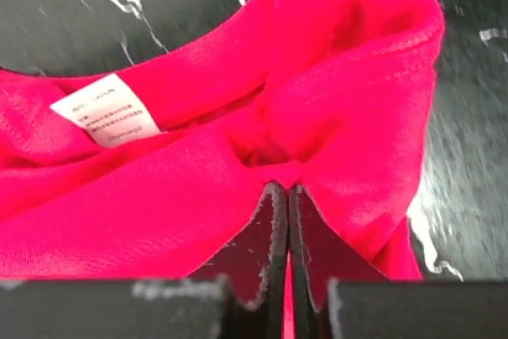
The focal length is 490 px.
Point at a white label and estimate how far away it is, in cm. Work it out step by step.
Position in the image: (106, 109)
Edge pixels: (88, 85), (118, 145)
Span in pixels = sqrt((118 - 88)**2 + (145 - 85)**2) = 67 px
True span ~ 2.5 cm
Depth = focal length * true span / span in pixels = 490 * 2.5 / 67 = 18.3 cm
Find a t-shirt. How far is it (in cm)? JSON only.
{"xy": [307, 90], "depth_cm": 14.7}
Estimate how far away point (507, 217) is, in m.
0.186
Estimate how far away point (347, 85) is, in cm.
14.4
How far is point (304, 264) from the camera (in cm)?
8.7
